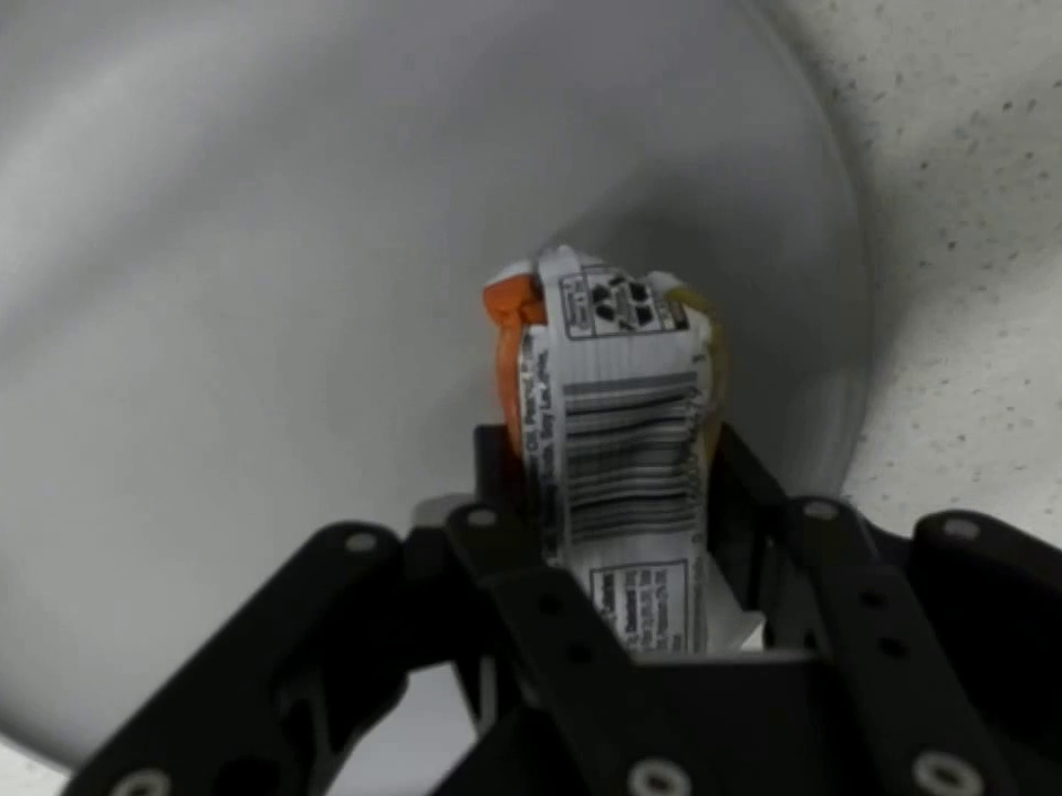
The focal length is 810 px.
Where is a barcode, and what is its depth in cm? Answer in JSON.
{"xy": [634, 490], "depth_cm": 15.1}
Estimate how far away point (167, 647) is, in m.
0.23
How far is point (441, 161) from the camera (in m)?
0.19
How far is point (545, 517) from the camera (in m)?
0.15
